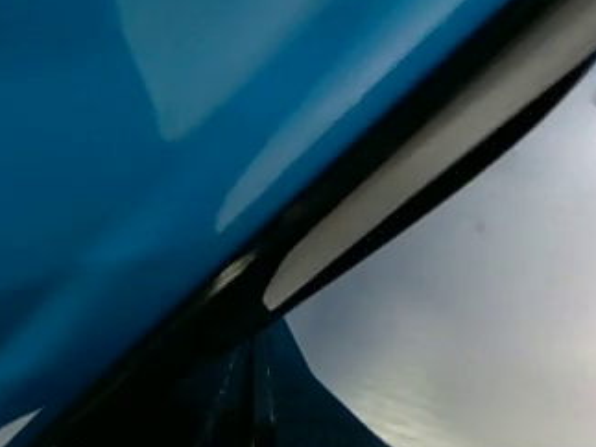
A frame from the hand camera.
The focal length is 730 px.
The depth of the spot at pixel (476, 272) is 19.3 cm.
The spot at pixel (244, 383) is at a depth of 11.3 cm.
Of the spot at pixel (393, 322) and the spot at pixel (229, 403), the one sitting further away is the spot at pixel (393, 322).
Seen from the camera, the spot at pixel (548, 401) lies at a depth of 18.4 cm.
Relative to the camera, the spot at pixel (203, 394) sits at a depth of 10.1 cm.
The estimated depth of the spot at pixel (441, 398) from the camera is 19.5 cm.
